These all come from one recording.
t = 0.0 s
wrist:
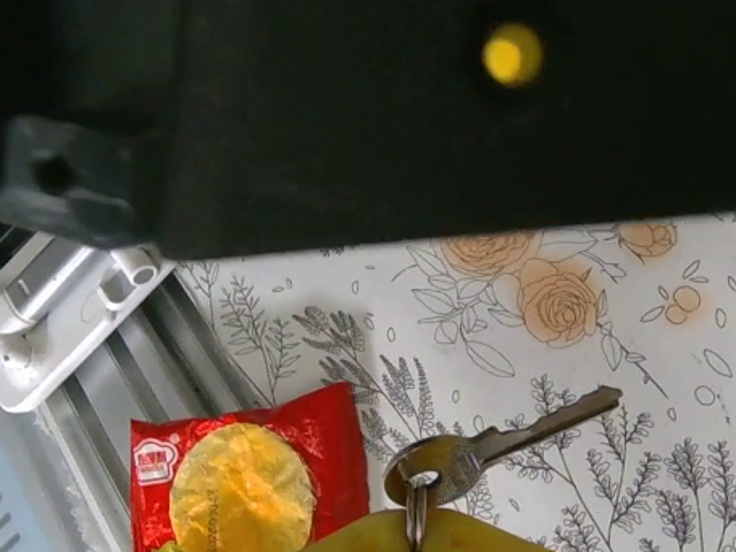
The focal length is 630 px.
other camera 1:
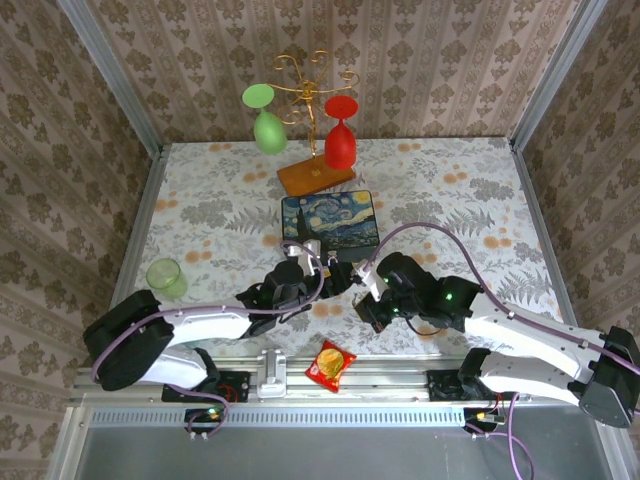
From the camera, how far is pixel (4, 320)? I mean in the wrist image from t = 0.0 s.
About 27.5 cm.

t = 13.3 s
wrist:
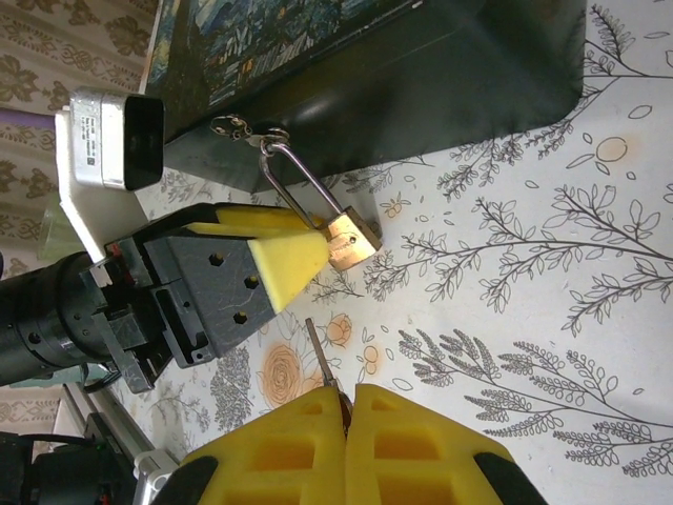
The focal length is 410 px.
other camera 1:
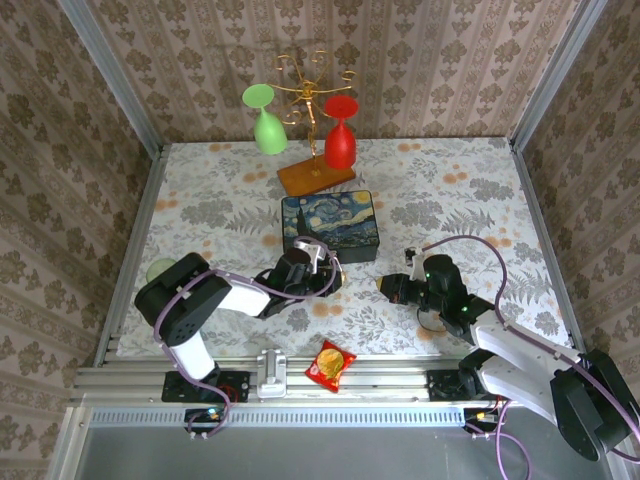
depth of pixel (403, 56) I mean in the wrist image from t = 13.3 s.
It's 12.1 cm away.

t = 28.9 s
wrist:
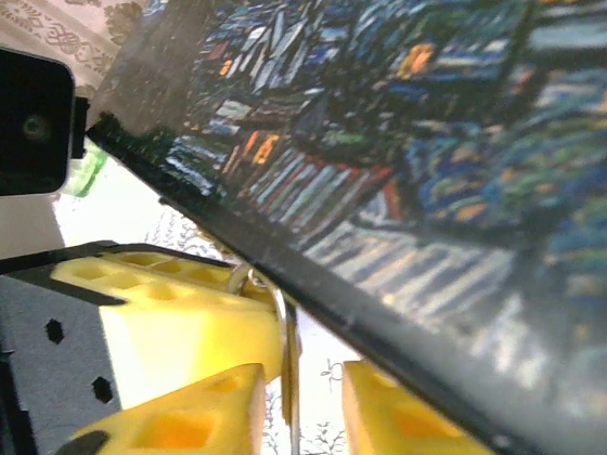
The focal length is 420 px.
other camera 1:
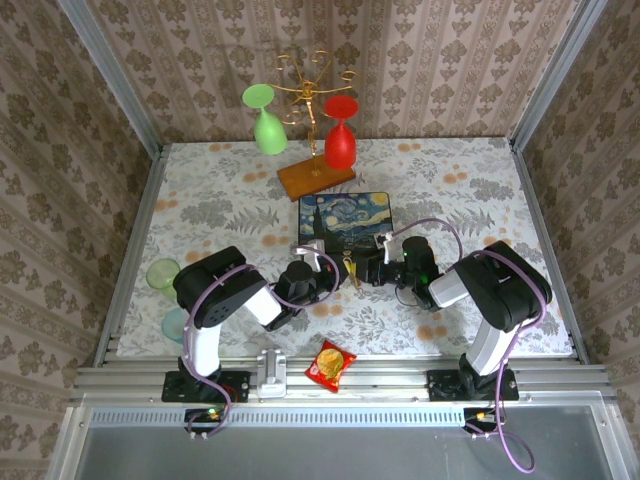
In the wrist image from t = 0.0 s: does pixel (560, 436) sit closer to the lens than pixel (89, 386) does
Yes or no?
yes

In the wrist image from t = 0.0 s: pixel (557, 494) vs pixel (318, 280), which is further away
Pixel (318, 280) is the more distant one.

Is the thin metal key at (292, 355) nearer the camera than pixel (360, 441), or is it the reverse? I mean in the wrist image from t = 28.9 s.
Should be pixel (360, 441).

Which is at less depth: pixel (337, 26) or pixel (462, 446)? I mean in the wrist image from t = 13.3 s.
pixel (462, 446)

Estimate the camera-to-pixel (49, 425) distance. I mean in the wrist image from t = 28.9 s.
Around 10.1 cm.

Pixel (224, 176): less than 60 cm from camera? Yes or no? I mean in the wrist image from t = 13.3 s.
yes

